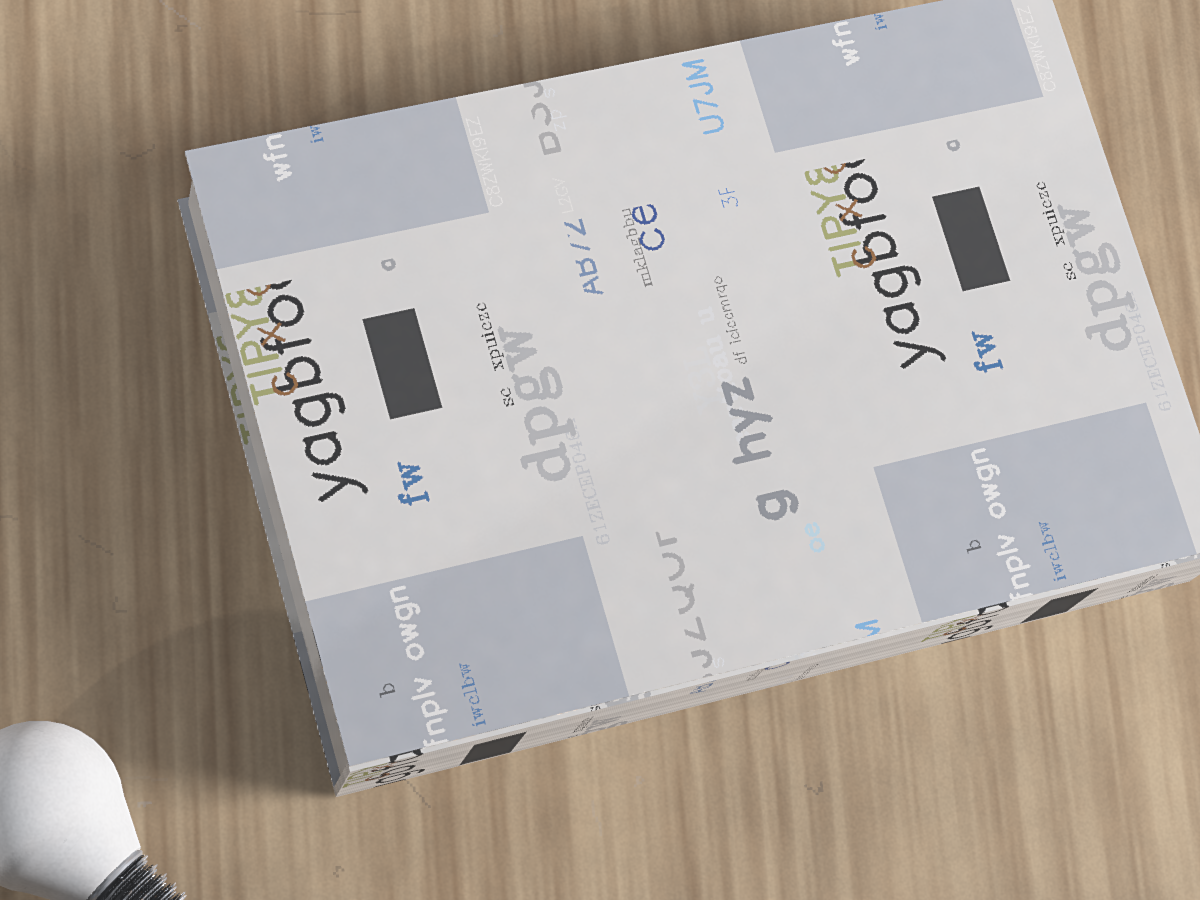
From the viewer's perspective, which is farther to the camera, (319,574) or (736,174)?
(736,174)

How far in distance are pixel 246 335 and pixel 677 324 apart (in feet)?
0.30

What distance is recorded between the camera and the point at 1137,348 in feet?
2.31

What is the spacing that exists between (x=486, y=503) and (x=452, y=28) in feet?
0.41

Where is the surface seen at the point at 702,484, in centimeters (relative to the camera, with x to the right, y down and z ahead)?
(2.2, 0.7, 67.6)

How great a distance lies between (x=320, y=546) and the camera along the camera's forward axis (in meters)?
0.66

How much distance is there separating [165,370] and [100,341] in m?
0.01

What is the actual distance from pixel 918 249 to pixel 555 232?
3.19 inches

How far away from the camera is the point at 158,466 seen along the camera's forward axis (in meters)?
0.69

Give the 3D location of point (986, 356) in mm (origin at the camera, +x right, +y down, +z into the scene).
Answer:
(85, -20, 696)

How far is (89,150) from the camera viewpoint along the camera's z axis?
70.4 cm

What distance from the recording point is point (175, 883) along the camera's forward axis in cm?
64.4

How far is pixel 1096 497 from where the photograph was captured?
2.269 ft

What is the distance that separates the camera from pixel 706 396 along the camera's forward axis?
68.2 cm

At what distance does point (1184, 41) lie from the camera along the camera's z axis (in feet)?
2.50

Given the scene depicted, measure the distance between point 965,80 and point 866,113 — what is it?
0.082 ft

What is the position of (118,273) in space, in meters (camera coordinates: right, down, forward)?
(-0.106, -0.039, 0.697)

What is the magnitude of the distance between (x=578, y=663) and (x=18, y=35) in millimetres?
192

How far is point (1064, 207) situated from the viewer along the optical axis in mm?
710
